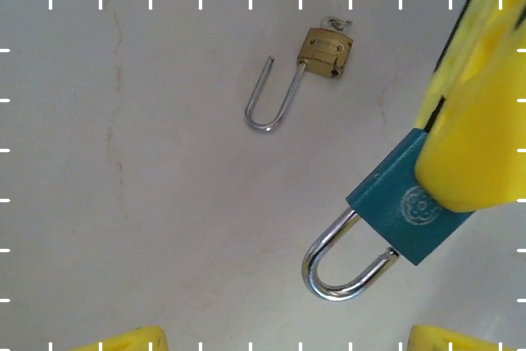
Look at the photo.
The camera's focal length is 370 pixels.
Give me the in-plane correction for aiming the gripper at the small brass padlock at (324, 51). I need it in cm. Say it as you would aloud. right two centimetres; up six centimetres
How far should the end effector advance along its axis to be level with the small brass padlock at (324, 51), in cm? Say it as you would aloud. eighteen centimetres
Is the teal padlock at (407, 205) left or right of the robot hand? right
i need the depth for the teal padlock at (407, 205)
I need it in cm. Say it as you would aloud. nine centimetres
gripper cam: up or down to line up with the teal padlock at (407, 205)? up
